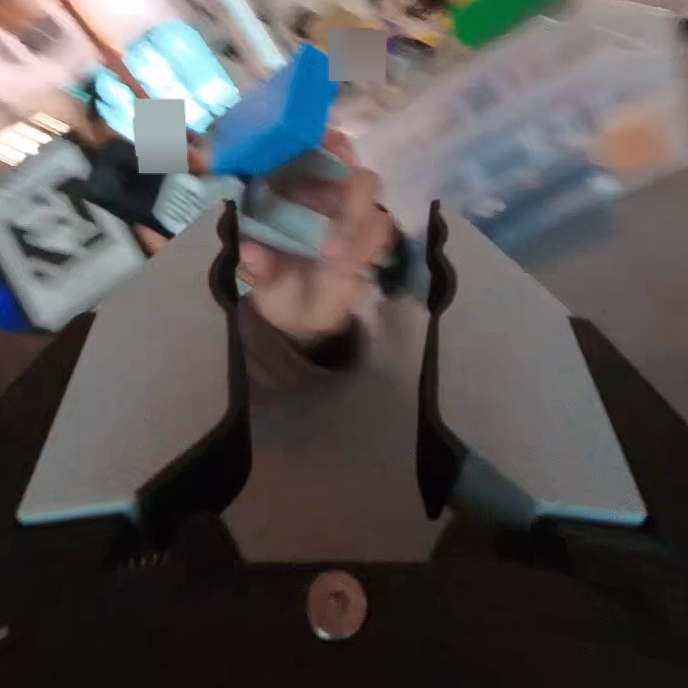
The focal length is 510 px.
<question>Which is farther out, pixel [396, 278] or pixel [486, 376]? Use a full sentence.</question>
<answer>Ranking pixel [396, 278] and pixel [486, 376] by depth, the farther comes out as pixel [396, 278].</answer>
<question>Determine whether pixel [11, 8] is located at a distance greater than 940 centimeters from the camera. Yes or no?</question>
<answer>no</answer>
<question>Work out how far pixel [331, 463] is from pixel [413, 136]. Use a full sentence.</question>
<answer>A straight line from pixel [331, 463] to pixel [413, 136] would be 37.3 centimeters long.</answer>
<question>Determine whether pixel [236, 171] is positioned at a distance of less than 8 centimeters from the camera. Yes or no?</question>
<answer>no</answer>
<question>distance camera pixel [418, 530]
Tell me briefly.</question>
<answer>The image puts pixel [418, 530] at a depth of 26.0 centimeters.</answer>
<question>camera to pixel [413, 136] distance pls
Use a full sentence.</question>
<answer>The estimated depth of pixel [413, 136] from the camera is 53.6 centimeters.</answer>
